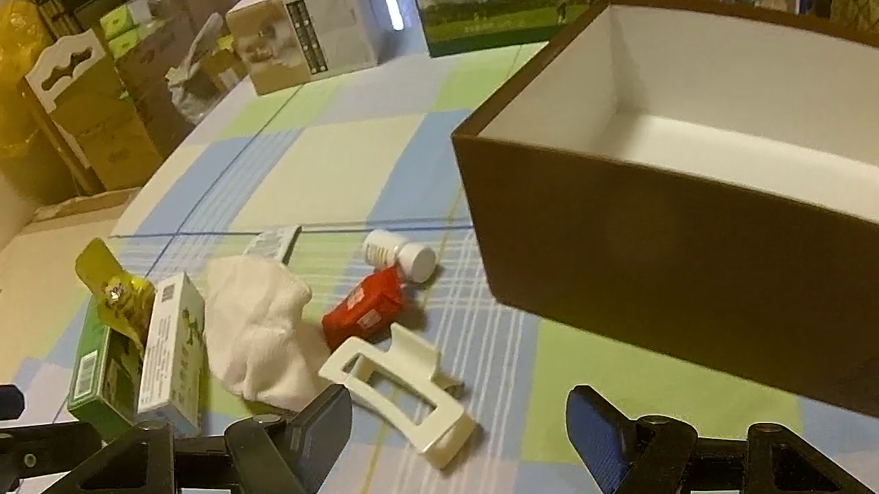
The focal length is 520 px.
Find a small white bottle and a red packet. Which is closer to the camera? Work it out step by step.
Small white bottle: pixel (385, 250), depth: about 34.5 cm
Red packet: pixel (374, 303), depth: about 30.5 cm
Comparison: 30.5 < 34.5
Answer: red packet
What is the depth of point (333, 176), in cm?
46.9
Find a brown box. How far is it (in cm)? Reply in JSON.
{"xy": [692, 179], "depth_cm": 18.3}
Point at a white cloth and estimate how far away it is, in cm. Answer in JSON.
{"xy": [266, 353], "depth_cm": 27.0}
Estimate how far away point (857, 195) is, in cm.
31.3
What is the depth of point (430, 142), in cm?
47.5
